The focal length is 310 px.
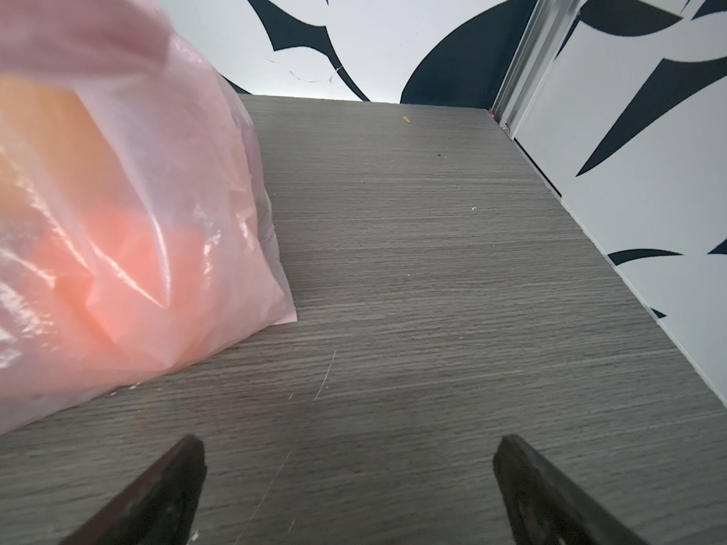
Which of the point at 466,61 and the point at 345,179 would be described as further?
the point at 466,61

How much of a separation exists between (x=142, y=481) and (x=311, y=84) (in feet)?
1.393

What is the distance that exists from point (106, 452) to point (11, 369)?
56 millimetres

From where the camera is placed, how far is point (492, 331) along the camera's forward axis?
0.654 feet

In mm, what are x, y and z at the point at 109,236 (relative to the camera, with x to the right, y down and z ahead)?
(-77, -10, 91)

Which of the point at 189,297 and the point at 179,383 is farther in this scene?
the point at 179,383

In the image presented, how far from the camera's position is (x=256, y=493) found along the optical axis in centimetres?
13.2

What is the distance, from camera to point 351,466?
14.2cm

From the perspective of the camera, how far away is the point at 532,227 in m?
0.275

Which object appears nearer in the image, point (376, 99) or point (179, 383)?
point (179, 383)

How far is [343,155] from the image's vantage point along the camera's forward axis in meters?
0.308

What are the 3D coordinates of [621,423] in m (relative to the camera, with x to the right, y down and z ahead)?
(0.146, 0.080, 0.175)

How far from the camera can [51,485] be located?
4.87 inches

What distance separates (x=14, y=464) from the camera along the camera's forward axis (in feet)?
0.413

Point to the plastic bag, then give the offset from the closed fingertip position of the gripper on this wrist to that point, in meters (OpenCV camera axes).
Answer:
(77, 235), offset (-0.082, -0.061, -0.008)

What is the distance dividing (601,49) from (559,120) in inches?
2.77

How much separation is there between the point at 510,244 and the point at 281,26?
1.116 ft

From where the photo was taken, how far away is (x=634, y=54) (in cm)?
29.7
